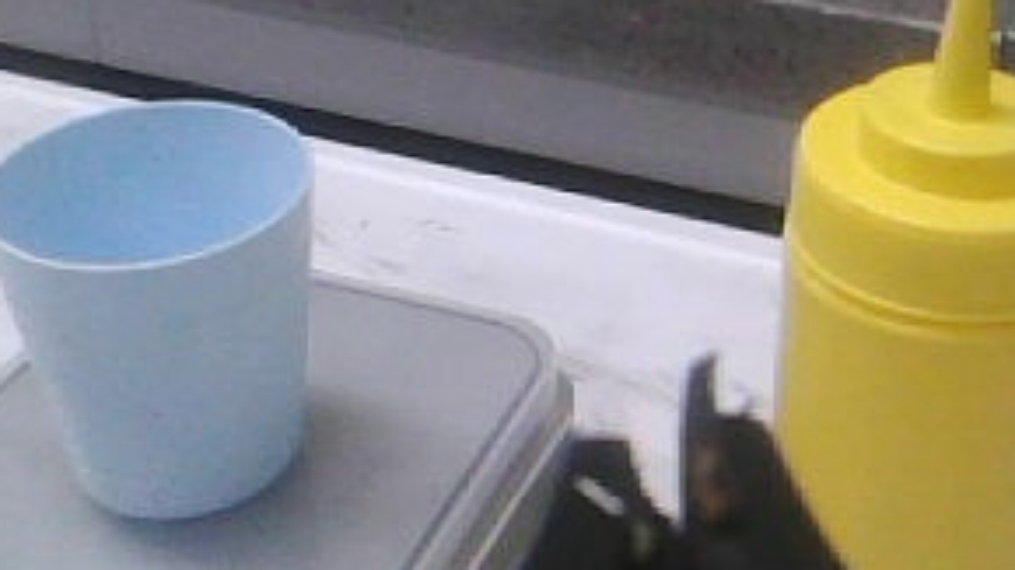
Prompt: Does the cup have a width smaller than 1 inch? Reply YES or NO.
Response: NO.

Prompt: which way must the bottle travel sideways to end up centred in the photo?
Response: Left.

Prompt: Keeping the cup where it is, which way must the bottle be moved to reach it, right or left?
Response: Left.

